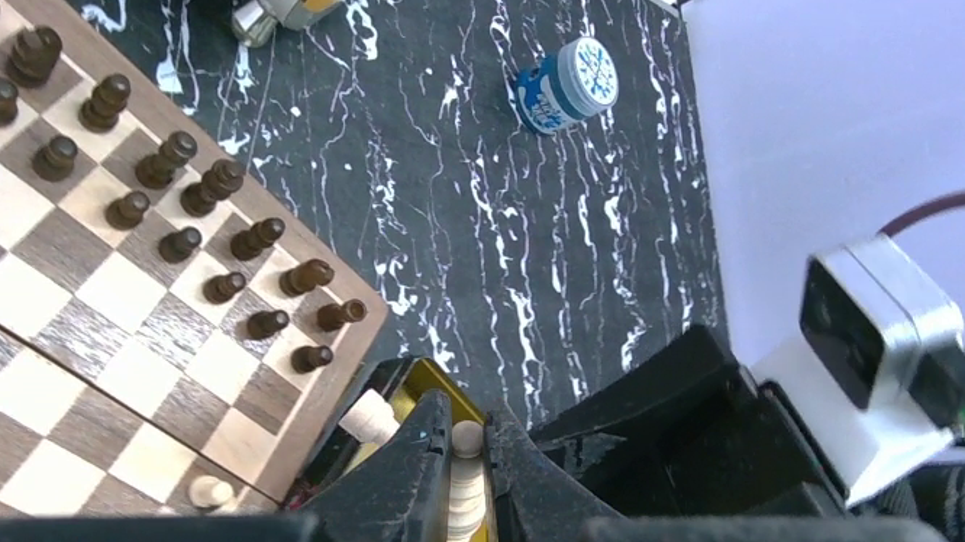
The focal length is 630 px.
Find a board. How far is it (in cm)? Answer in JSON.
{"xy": [2, 236], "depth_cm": 27.3}
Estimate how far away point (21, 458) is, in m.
0.27
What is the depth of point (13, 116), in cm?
27.7
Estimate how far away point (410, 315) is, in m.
0.46
